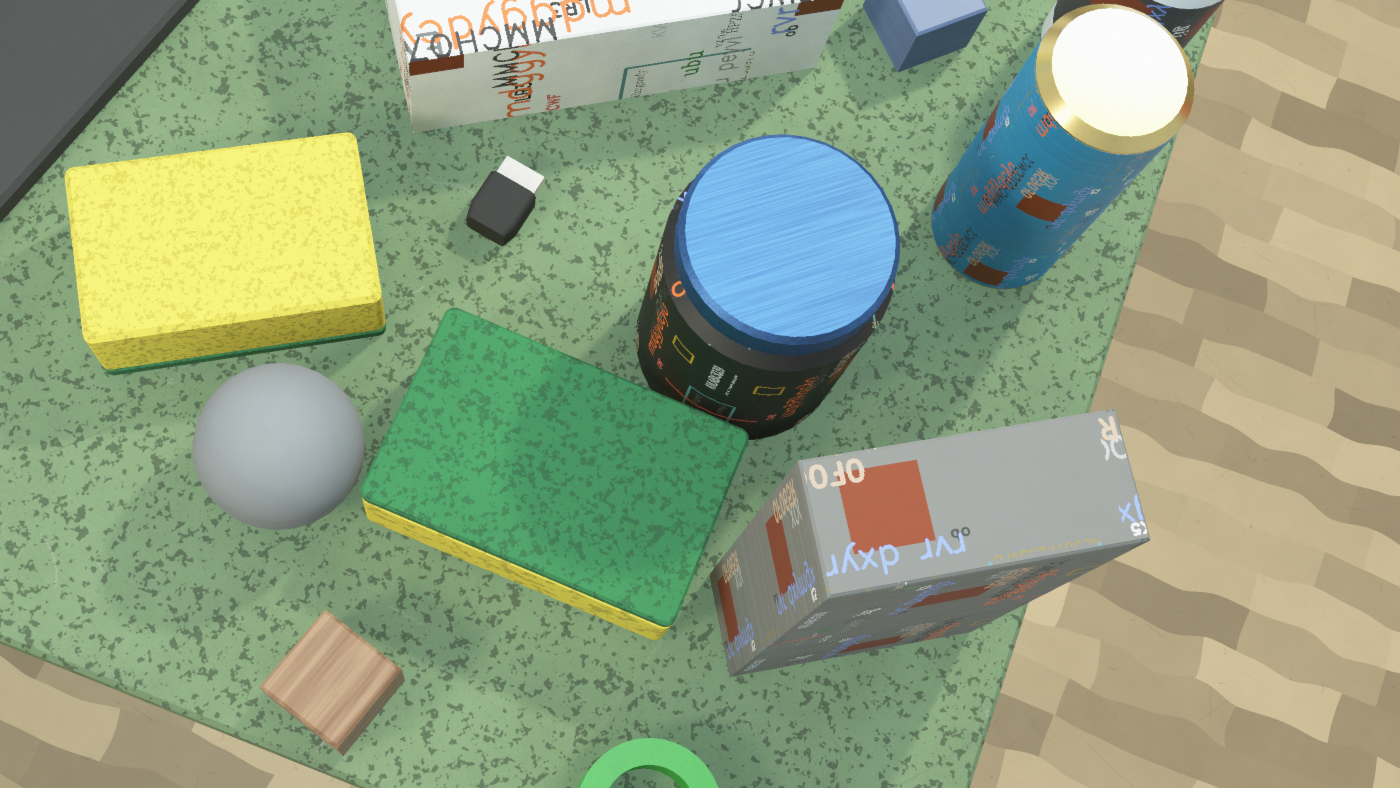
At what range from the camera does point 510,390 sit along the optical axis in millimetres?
575

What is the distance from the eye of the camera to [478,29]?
58.9 centimetres

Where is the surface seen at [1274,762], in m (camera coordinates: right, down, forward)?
(0.479, 0.307, 1.391)

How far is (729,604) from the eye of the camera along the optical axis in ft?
1.881

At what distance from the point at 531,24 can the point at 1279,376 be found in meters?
1.076

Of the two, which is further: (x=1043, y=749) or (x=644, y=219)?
(x=1043, y=749)

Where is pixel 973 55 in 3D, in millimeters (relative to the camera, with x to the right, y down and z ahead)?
(112, -138, 680)

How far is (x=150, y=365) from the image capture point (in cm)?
59.3

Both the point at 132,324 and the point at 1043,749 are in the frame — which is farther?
the point at 1043,749

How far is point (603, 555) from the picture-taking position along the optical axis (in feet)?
1.847

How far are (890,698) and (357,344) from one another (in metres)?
0.233

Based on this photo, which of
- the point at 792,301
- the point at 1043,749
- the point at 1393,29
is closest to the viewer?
the point at 792,301

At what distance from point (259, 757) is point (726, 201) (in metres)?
0.901

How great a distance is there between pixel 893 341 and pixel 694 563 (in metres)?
0.131

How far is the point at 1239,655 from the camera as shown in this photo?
1413 mm

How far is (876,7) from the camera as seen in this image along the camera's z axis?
667 mm

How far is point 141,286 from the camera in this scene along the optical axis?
56.6 centimetres
